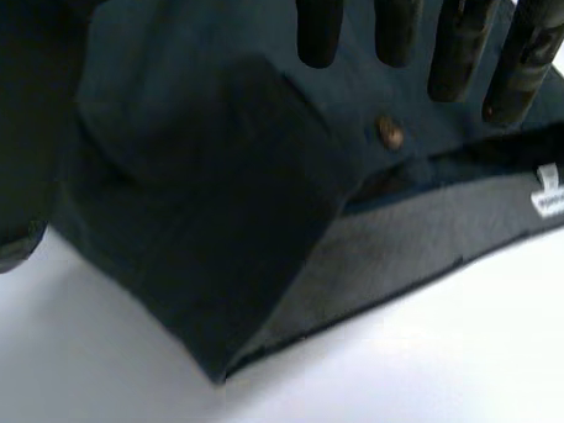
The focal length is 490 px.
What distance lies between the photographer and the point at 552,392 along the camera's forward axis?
23.5cm

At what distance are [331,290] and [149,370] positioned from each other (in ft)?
0.268

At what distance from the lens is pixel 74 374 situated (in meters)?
0.155

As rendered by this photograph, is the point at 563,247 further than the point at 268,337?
Yes

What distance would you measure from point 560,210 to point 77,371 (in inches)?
12.11

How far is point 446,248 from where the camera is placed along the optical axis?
0.253m

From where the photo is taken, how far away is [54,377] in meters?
0.152

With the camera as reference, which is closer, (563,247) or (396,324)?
(396,324)

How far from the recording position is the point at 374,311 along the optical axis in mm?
213

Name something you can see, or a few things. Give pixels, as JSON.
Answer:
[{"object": "button", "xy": [389, 132]}]

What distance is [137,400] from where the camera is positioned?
157 mm

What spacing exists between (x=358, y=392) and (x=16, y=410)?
0.390ft

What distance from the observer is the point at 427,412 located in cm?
19.6

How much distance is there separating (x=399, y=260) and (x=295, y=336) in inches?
2.88

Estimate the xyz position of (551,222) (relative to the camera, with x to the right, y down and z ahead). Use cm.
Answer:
(17.6, 0.7, 30.9)

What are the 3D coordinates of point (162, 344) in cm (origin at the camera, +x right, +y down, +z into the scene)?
(-4.1, 4.6, 16.8)

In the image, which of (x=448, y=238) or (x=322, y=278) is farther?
(x=448, y=238)

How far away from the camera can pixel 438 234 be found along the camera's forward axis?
0.256 m
